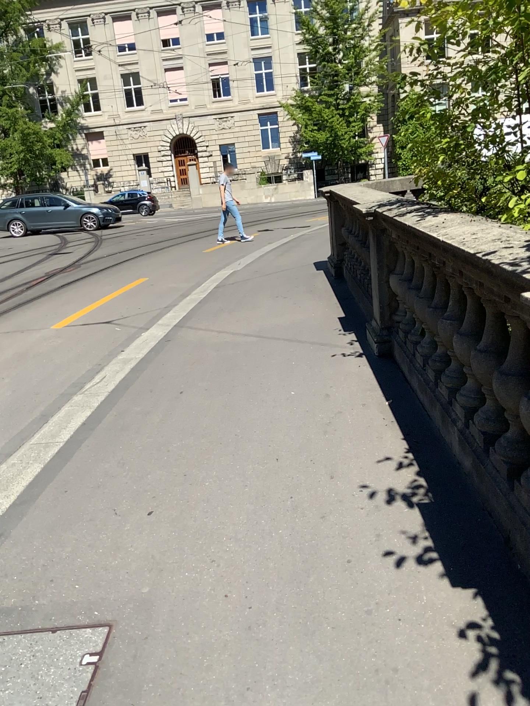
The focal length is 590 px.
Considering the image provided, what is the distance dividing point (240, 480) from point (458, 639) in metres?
1.30

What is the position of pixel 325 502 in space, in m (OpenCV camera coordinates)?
(0.26, 0.66, 2.55)

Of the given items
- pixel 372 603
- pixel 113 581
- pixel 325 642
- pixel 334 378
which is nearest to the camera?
pixel 325 642

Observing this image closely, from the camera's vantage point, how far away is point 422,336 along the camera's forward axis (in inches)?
141

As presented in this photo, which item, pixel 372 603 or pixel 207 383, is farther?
pixel 207 383

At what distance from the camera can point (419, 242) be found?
126 inches

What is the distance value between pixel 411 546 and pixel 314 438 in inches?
41.2

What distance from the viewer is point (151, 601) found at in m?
2.09

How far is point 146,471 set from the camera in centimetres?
303

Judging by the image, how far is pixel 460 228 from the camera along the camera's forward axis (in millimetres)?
2371

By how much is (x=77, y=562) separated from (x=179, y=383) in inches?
80.2

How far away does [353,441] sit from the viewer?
3.08 metres

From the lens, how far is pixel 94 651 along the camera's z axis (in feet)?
6.28

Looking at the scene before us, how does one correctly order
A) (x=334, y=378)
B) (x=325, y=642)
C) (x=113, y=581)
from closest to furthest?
(x=325, y=642)
(x=113, y=581)
(x=334, y=378)

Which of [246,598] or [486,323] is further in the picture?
[486,323]

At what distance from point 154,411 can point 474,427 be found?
2114 millimetres

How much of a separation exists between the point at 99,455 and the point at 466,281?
2144 millimetres

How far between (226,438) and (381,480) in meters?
0.97

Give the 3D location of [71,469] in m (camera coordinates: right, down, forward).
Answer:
(-1.04, 0.63, 3.14)

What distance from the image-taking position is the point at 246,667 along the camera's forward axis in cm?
176

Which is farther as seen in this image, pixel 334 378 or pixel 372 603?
pixel 334 378

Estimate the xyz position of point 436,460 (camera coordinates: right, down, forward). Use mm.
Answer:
(803, 518, 2773)

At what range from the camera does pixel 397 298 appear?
160 inches
